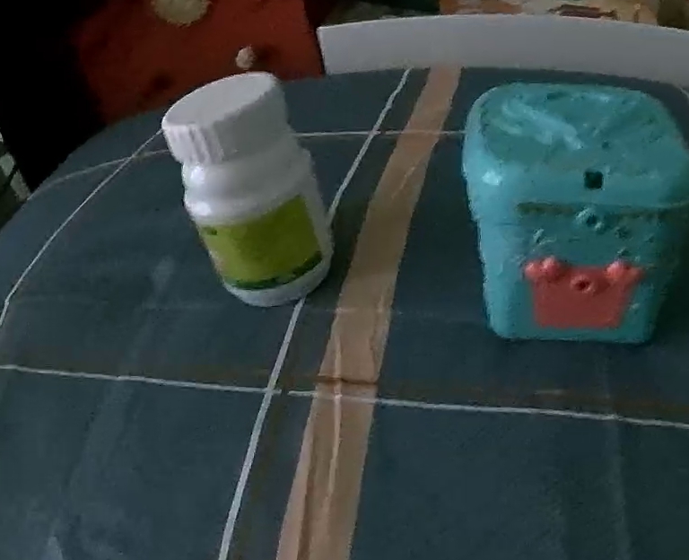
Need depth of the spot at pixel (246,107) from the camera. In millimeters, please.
205 mm
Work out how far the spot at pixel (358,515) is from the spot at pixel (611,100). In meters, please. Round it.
0.18 m
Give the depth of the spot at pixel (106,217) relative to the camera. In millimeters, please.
360 mm
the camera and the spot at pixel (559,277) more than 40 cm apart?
no
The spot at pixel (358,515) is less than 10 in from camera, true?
yes
